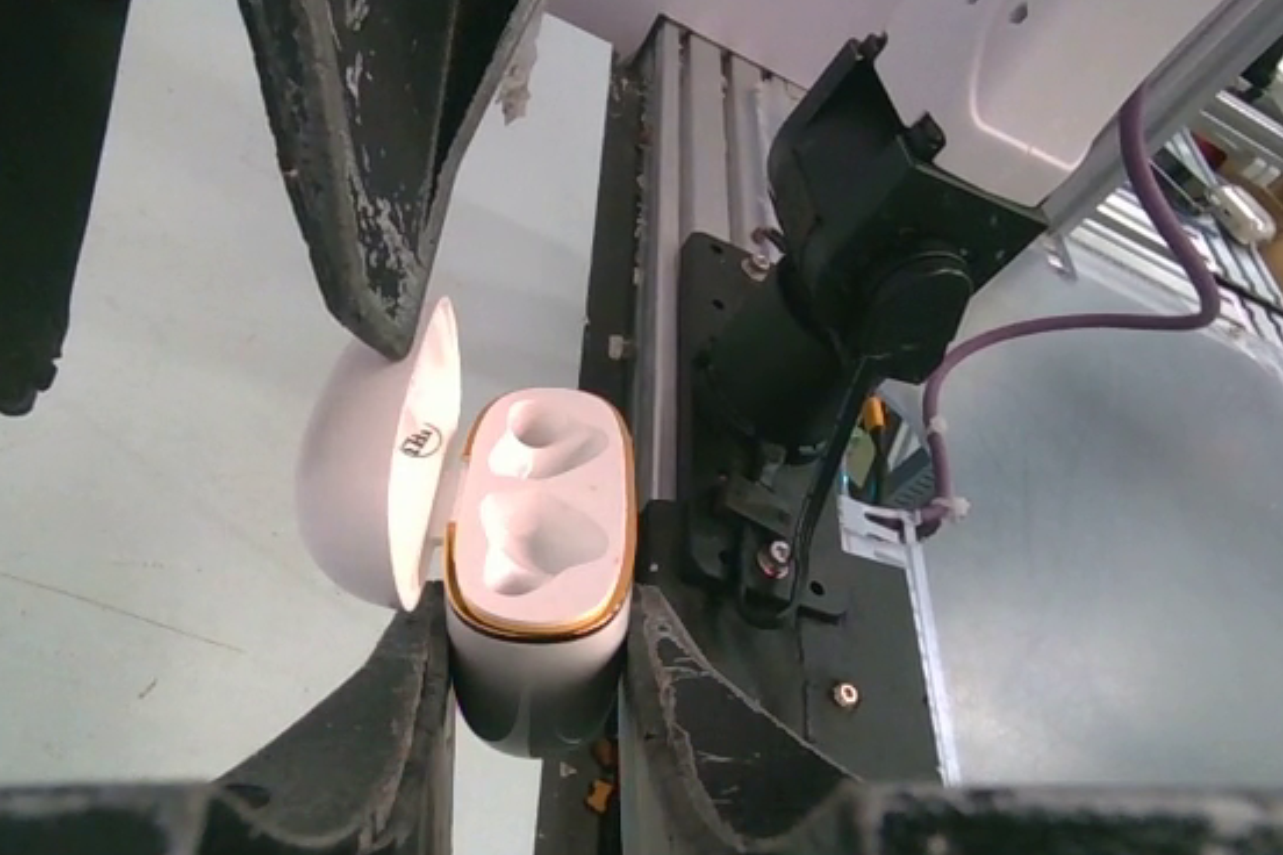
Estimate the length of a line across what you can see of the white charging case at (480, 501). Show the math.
True size ≈ 4.8 cm
Opposite edges: (342, 355), (618, 647)
Apparent size = √((618 − 342)² + (647 − 355)²) = 402 px
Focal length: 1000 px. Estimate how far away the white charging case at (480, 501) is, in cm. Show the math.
Depth = focal length × true size / apparent size = 1000 × 4.8 / 402 = 11.9 cm
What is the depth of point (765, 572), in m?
0.36
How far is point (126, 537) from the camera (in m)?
0.29
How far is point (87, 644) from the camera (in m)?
0.26
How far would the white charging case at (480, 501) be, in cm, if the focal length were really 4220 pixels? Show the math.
Depth = focal length × true size / apparent size = 4220 × 4.8 / 402 = 50.4 cm
